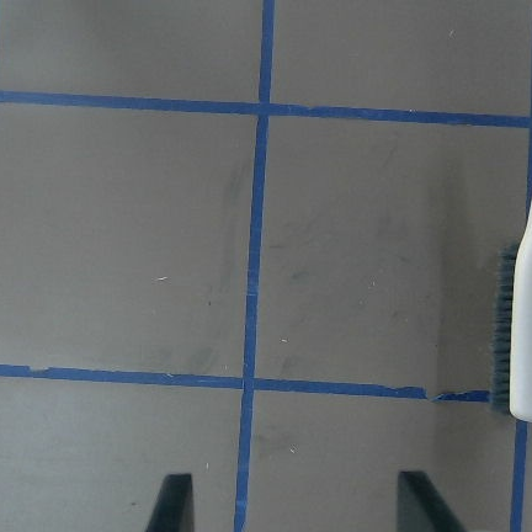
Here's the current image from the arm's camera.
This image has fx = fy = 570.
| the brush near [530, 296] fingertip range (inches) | 13.5 |
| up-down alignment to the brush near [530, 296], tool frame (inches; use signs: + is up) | 1.2 |
